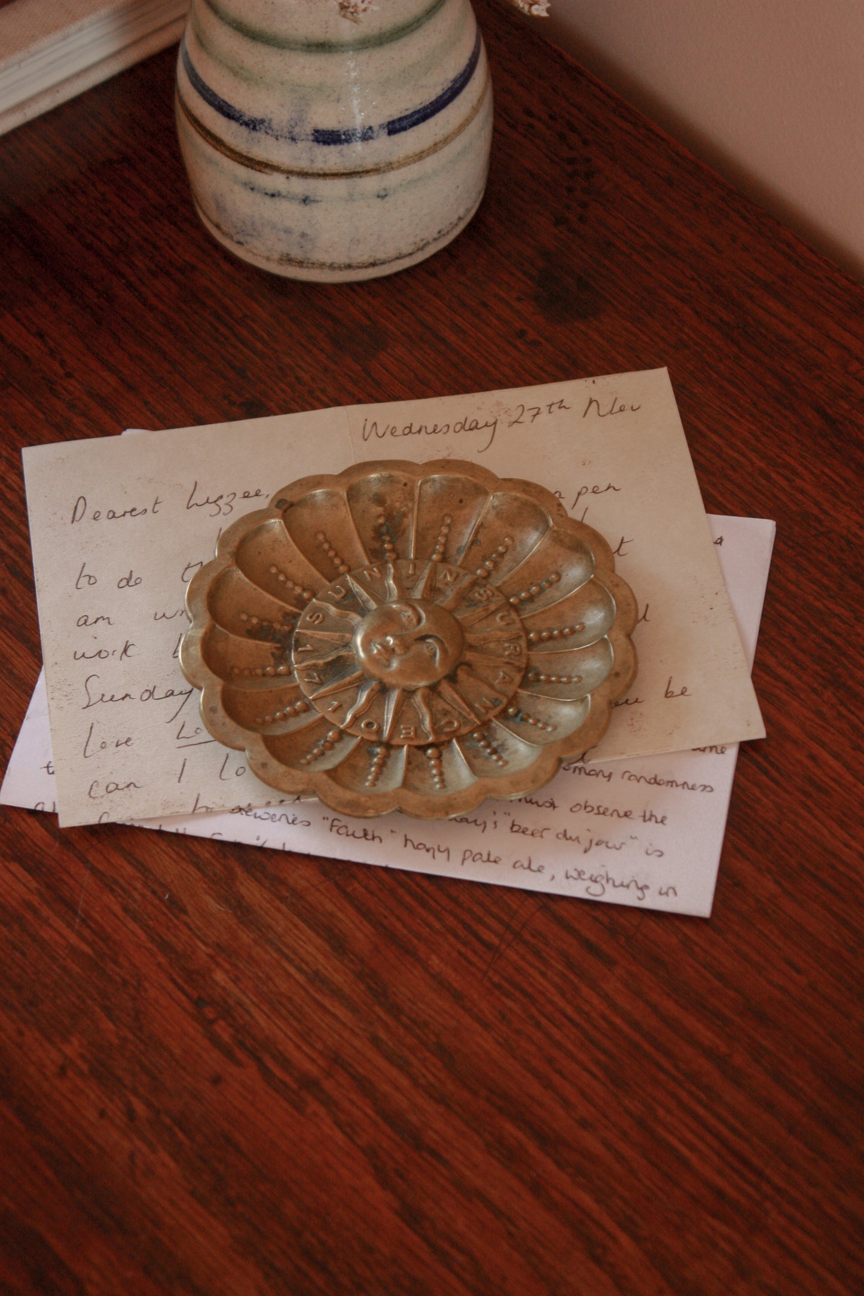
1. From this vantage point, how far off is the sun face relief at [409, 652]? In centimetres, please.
Approximately 37.5 centimetres.
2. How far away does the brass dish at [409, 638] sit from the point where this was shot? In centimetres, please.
Estimated at 37.5 centimetres.
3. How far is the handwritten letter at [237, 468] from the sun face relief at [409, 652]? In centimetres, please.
Close to 7.2 centimetres.
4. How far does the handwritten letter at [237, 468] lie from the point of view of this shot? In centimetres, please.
41.2 centimetres, roughly.
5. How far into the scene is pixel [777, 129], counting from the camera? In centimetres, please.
Looks like 43.8 centimetres.
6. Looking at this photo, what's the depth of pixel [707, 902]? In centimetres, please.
Roughly 36.6 centimetres.
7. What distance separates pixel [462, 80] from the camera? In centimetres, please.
The camera is 39.5 centimetres from pixel [462, 80].
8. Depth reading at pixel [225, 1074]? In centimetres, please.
About 35.2 centimetres from the camera.
